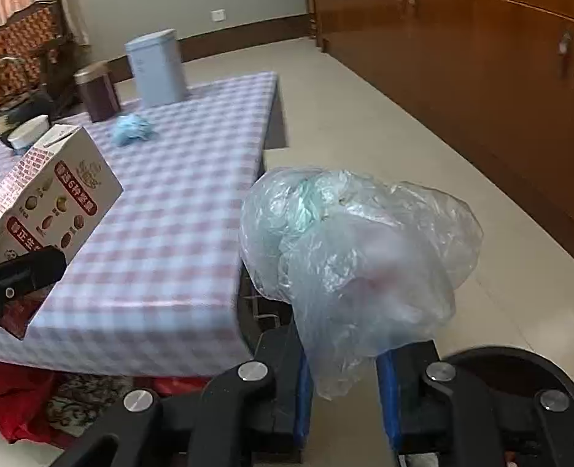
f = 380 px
- I want to know how far the surface at x=512, y=15 is from the camera.
- 67.4 cm
- How do the surface at x=103, y=102 and the surface at x=537, y=251 compare, which is closer to the camera?
- the surface at x=103, y=102
- How far is the surface at x=223, y=2 away from the surface at x=469, y=332?
- 264.6 cm
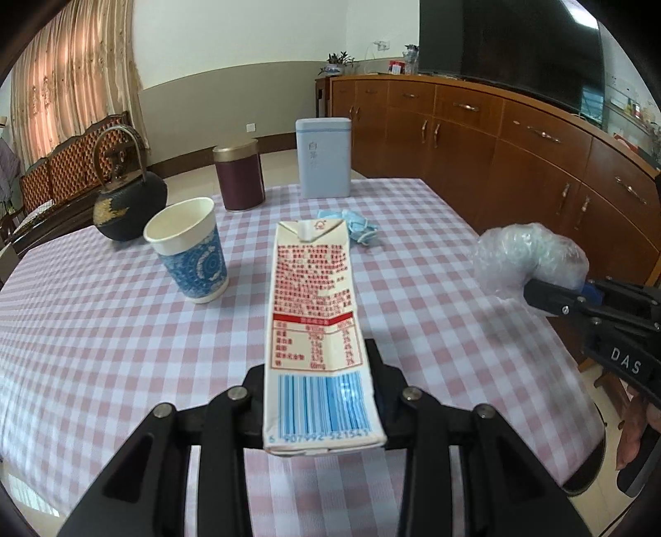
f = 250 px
- I want to know how far the surface at x=390, y=396 is from the camera.
- 7.6 cm
- How do the surface at x=464, y=262 and the surface at x=469, y=470 compare, which is closer to the camera?
- the surface at x=469, y=470
- How far is the surface at x=469, y=470 away from the surface at x=363, y=86?
- 184.5 cm
